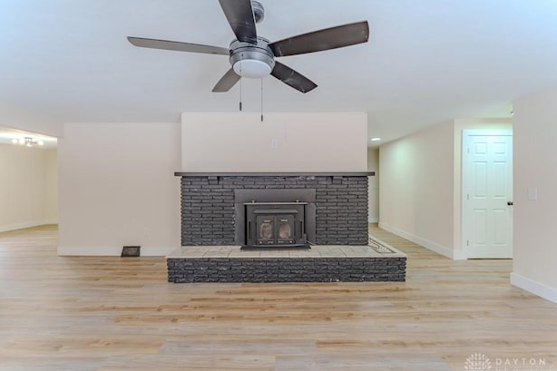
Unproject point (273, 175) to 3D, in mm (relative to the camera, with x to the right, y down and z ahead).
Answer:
(-73, -141, 3866)

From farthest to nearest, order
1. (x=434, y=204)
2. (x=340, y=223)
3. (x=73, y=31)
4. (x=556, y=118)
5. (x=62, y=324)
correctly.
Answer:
1. (x=434, y=204)
2. (x=340, y=223)
3. (x=556, y=118)
4. (x=62, y=324)
5. (x=73, y=31)

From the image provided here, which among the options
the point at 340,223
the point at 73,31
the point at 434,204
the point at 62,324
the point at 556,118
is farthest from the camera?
the point at 434,204

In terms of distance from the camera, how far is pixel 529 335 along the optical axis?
2210 millimetres

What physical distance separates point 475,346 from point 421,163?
3863 mm

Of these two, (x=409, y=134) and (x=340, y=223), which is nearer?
(x=340, y=223)

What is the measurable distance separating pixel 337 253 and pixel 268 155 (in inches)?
65.2

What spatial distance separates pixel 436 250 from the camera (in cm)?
476

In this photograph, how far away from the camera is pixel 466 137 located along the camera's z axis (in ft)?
14.2

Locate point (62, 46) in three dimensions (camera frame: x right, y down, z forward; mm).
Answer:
(-1575, -1010, 1987)

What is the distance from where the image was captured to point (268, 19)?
1.69 m

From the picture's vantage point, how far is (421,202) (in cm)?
533

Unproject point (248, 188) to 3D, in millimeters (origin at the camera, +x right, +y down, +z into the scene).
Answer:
(-435, 37, 3928)

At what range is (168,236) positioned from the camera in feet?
15.1

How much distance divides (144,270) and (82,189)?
2.00m

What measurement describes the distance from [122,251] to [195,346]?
10.4 feet

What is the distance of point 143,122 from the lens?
4.45 metres

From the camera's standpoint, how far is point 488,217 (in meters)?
4.38

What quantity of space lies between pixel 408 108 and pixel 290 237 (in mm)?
2319

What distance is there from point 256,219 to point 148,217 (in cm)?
205

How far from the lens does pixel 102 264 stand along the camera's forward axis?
4052 millimetres

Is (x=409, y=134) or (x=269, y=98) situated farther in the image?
(x=409, y=134)

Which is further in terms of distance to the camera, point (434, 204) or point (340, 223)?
point (434, 204)
